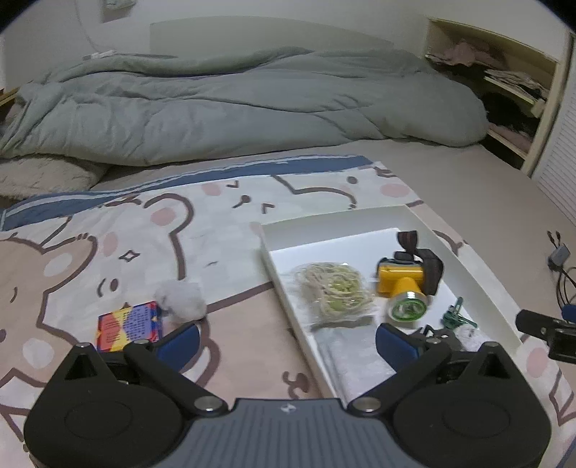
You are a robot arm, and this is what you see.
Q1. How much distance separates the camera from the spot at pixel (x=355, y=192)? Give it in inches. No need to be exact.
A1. Around 21 in.

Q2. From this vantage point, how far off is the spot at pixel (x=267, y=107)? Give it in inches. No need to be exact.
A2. Around 25 in.

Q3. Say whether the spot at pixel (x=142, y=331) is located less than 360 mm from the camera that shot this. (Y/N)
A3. Y.

